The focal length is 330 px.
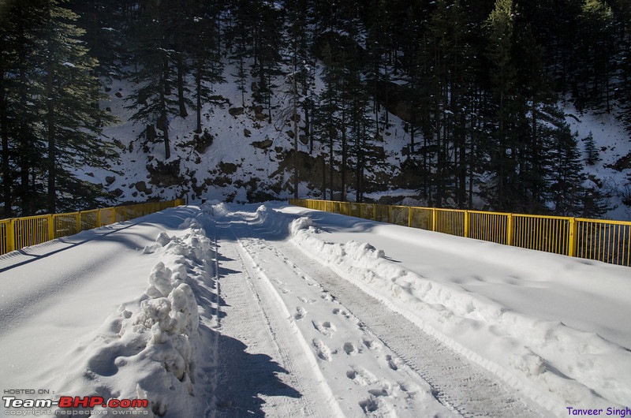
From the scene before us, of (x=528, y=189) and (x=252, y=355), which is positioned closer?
(x=252, y=355)

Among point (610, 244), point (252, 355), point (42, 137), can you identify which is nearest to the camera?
point (252, 355)

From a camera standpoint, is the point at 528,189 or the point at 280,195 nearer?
the point at 528,189

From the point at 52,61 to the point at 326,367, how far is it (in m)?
25.1

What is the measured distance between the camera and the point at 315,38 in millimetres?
63531

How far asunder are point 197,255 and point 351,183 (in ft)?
131

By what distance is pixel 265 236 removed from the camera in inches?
609

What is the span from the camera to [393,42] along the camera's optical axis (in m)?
61.0

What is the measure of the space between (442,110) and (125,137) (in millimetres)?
39772

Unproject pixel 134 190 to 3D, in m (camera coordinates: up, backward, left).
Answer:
(2.25, -39.69, 22.02)

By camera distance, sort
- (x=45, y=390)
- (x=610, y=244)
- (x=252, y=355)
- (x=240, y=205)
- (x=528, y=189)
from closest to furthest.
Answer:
1. (x=45, y=390)
2. (x=252, y=355)
3. (x=610, y=244)
4. (x=528, y=189)
5. (x=240, y=205)

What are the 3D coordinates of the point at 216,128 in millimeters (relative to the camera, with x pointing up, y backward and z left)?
(11762, -47469, 14401)

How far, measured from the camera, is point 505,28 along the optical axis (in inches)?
1060

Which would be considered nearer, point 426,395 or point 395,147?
point 426,395

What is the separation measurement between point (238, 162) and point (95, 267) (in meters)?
38.8

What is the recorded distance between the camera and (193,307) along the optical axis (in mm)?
4527

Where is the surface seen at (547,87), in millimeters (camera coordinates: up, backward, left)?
(10419, -28078, -19989)

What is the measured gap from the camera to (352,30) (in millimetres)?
51312

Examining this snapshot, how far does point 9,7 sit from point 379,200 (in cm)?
3724

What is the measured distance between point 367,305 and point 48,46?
2496 centimetres

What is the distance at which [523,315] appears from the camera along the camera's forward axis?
15.3 feet

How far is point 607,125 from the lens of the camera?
5000 cm

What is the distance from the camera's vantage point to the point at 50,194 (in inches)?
771
